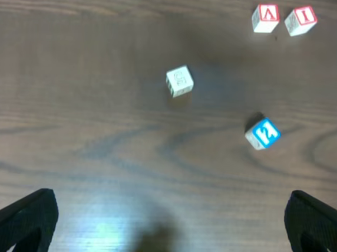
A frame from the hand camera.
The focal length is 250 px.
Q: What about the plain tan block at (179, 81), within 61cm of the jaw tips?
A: yep
